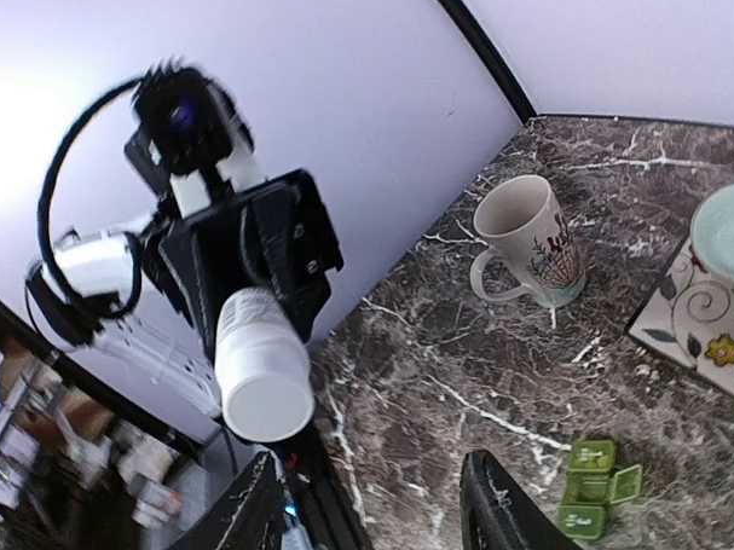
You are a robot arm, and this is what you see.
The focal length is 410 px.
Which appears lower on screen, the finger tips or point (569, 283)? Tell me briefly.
The finger tips are lower in the photo.
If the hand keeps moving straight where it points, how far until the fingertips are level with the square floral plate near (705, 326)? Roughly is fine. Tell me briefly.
Approx. 7 inches.
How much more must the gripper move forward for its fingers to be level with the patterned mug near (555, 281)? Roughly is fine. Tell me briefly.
12 inches.
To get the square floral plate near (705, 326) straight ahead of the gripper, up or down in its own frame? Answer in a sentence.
Shift down.
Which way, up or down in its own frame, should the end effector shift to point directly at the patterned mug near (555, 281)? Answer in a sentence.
Go down.
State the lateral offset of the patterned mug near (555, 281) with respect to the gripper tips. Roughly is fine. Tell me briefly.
8 inches right or so.
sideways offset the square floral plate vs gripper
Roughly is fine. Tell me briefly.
Around 12 inches right.
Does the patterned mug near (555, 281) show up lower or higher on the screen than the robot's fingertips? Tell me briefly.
The patterned mug near (555, 281) is higher in the shot.
